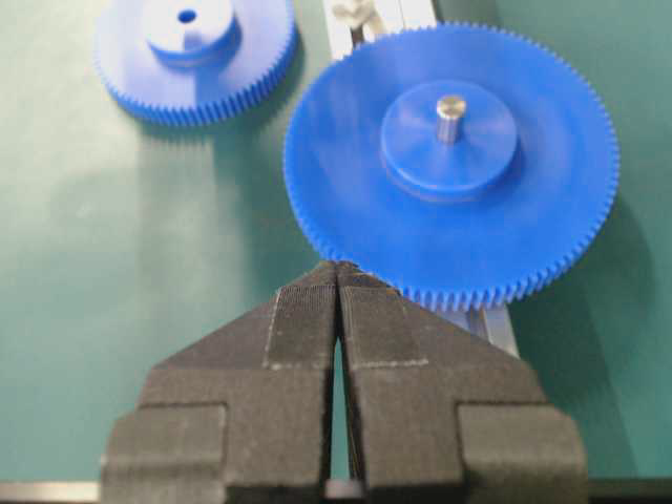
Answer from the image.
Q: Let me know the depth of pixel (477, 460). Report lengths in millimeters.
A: 78 millimeters
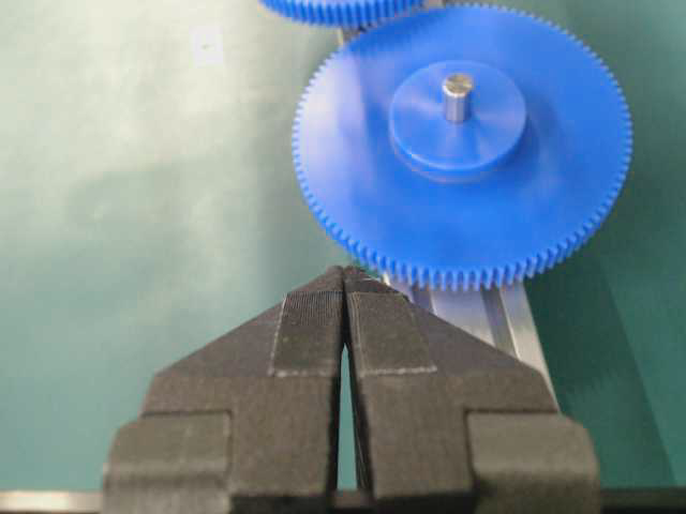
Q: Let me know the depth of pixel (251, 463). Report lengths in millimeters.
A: 78 millimeters
